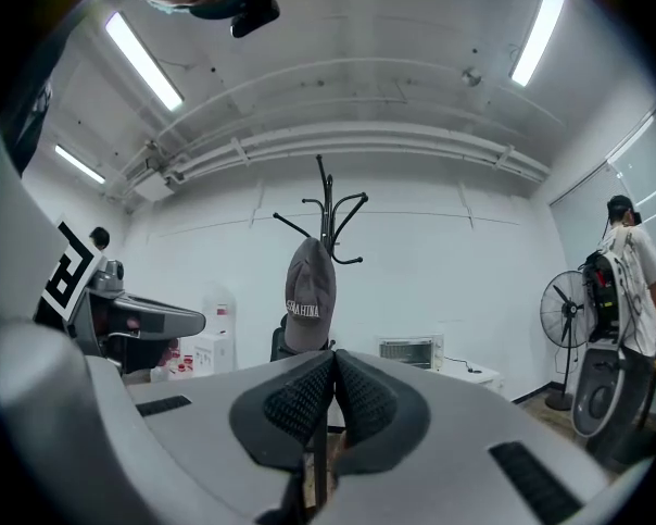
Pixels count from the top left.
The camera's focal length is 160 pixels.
From where the camera stands, is the surface at (x=232, y=196) or the surface at (x=380, y=303) closer?
=> The surface at (x=380, y=303)
What's the z-distance of the surface at (x=396, y=139) from the camera?
=> Around 4.5ft
From the camera, how far is the surface at (x=266, y=246)?
=> Around 5.8ft
